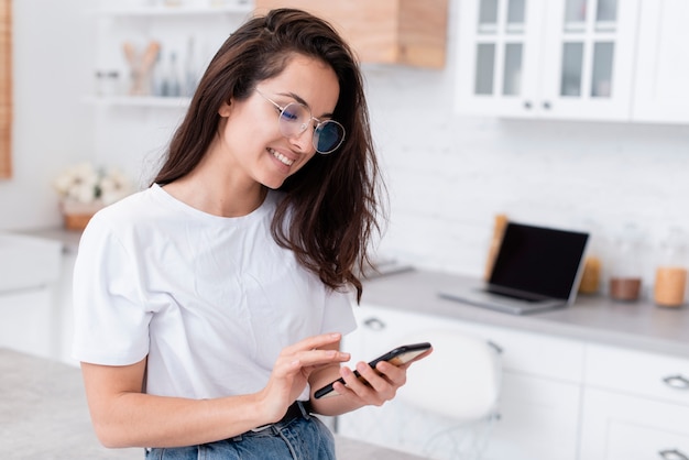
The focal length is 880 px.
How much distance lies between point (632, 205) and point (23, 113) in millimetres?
2799

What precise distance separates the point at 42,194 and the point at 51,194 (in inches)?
2.1

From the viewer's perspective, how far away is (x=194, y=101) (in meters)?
1.49

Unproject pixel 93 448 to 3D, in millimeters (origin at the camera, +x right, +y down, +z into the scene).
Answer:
(-503, 437, 1771)

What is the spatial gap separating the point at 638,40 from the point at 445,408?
1359mm

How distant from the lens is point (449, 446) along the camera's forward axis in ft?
10.4

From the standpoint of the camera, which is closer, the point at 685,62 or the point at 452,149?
the point at 685,62

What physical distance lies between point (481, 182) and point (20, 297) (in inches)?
79.4

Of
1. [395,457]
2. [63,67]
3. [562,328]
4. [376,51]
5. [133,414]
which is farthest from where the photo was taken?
[63,67]

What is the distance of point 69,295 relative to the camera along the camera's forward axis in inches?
158

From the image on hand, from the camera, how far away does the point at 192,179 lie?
1.51 m

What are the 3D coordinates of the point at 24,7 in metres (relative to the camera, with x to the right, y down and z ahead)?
(-1.49, -1.04, 4.13)

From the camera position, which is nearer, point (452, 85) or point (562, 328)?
point (562, 328)

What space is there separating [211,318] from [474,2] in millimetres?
2186

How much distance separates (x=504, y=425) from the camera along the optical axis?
302 centimetres

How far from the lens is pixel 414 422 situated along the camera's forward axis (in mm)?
3225

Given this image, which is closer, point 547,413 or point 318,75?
point 318,75

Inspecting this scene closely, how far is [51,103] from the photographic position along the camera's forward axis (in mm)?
4355

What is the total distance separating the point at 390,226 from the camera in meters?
3.84

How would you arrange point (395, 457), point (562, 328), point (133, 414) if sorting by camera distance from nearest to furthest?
point (133, 414) < point (395, 457) < point (562, 328)

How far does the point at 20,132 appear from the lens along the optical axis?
421 centimetres

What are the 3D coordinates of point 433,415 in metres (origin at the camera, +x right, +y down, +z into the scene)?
(0.32, 0.66, 3.16)

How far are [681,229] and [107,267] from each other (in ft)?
7.97
